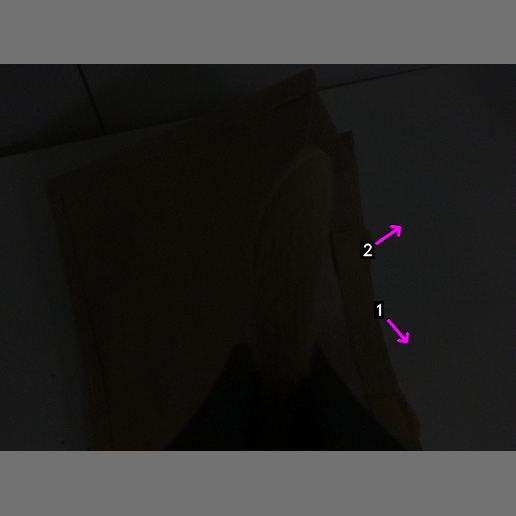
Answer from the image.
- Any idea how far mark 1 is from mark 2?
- 10.9 centimetres
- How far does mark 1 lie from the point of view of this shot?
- 37.1 centimetres
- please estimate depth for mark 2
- 39.1 centimetres
